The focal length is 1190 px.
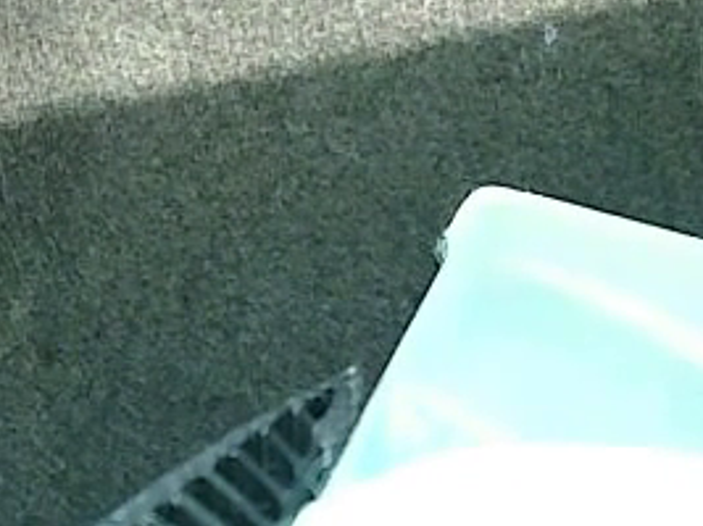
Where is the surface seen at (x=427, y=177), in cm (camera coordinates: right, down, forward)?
(1.7, -2.0, 27.1)

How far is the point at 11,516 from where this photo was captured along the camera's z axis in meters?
0.30

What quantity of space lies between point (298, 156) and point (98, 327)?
0.06 meters

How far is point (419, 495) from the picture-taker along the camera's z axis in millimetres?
91

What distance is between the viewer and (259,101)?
28.0cm

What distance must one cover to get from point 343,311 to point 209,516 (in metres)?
0.17

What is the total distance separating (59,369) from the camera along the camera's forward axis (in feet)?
0.97

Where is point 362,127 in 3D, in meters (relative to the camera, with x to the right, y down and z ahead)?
(0.002, -0.031, 0.274)

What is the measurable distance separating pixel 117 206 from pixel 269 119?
0.04 m

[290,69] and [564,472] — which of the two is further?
[290,69]

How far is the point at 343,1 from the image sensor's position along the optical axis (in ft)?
0.90

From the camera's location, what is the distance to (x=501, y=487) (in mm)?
89

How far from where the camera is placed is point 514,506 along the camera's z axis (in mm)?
88

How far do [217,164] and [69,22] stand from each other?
50mm

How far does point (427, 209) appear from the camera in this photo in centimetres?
27.1

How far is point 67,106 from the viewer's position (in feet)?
0.96

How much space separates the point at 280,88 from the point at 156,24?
0.111ft

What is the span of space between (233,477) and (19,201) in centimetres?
19.4

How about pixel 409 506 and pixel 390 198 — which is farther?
pixel 390 198

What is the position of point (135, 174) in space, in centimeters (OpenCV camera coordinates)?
(-5.1, -2.1, 28.8)
